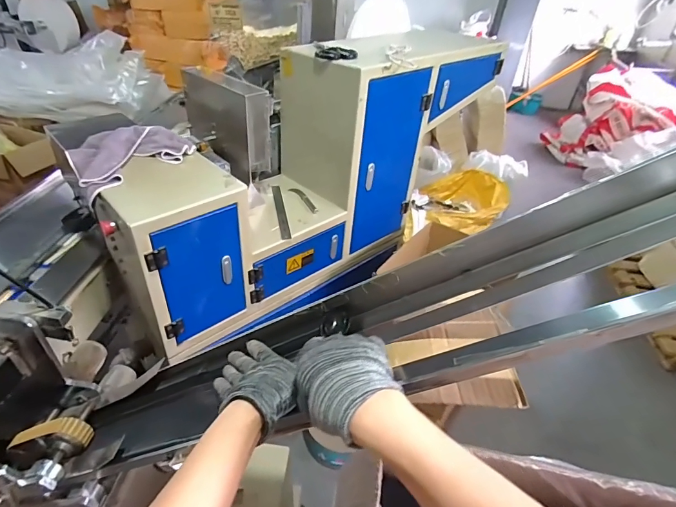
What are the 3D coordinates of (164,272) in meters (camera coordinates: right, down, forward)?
(-0.407, 0.045, 0.873)

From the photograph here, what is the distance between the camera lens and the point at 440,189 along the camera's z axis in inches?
73.47

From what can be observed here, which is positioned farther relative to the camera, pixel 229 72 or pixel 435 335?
pixel 229 72

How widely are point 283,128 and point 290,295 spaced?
1.934ft

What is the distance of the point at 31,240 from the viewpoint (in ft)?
5.57

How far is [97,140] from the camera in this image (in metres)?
1.03

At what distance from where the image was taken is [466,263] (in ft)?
1.43

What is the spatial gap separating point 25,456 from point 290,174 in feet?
3.60

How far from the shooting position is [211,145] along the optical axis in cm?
124.5

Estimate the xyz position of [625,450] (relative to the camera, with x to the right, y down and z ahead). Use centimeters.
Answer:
(117.3, 81.3, 174.6)

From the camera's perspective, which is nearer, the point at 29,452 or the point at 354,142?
the point at 29,452

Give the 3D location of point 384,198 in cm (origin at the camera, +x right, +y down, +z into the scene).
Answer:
(15.4, -18.8, 136.9)

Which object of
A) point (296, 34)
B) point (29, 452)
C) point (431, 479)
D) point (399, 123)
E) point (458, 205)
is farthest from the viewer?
point (296, 34)

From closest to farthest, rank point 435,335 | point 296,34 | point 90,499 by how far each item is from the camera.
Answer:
point 435,335, point 90,499, point 296,34

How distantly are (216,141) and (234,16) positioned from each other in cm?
111.5

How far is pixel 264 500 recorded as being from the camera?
744 mm

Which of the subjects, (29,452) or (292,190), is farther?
(292,190)

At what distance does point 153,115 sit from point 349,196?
169.1cm

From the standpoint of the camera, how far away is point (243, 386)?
0.36 meters

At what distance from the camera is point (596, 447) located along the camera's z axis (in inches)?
70.79

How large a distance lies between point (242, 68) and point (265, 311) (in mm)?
1514

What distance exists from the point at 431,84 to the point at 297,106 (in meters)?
0.42

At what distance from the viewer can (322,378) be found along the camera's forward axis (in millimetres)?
316
